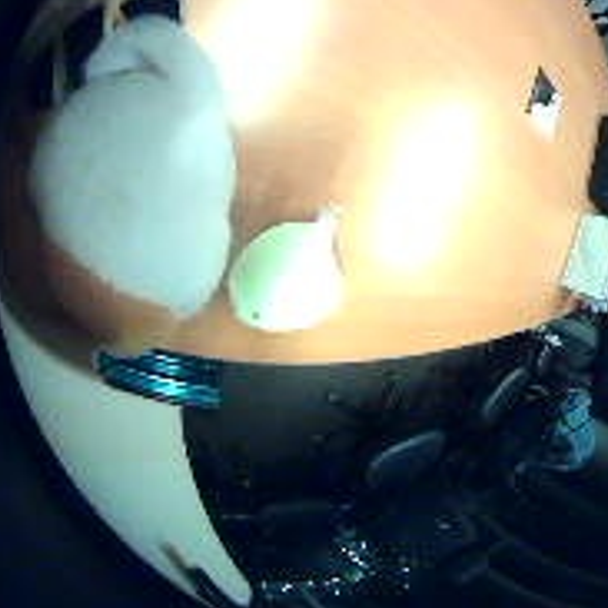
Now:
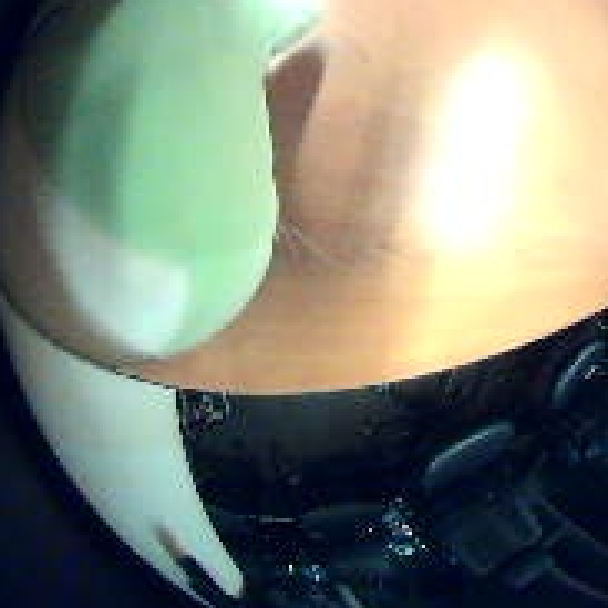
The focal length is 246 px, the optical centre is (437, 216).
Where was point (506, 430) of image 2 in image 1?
[438, 437]
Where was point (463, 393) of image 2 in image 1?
[403, 409]
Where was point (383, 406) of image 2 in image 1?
[333, 417]
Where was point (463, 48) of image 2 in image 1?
[396, 222]
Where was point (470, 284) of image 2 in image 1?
[393, 316]
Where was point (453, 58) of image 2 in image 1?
[391, 227]
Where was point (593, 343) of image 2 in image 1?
[517, 369]
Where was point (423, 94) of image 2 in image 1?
[377, 245]
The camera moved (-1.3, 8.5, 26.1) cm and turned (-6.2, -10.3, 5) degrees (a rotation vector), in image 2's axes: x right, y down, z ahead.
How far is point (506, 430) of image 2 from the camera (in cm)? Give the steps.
Same point in image 1: (438, 437)
Lens distortion: too large to triangulate
Depth by eye ≈ 87.3 cm
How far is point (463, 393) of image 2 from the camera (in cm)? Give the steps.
Same point in image 1: (403, 409)
Lens distortion: too large to triangulate
Depth by eye ≈ 144.5 cm
